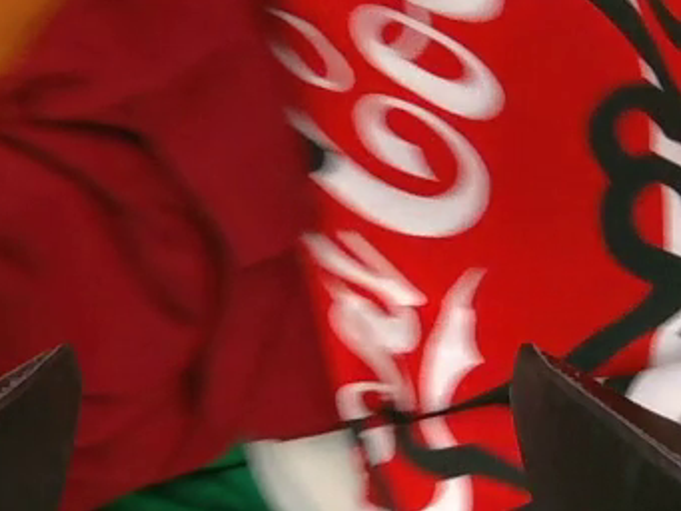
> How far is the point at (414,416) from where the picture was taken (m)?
0.20
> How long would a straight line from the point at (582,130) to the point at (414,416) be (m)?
0.09
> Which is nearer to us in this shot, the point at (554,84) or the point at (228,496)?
point at (554,84)
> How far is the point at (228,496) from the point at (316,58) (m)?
0.14
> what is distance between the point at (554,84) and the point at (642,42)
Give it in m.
0.03
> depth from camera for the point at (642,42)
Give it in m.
0.21
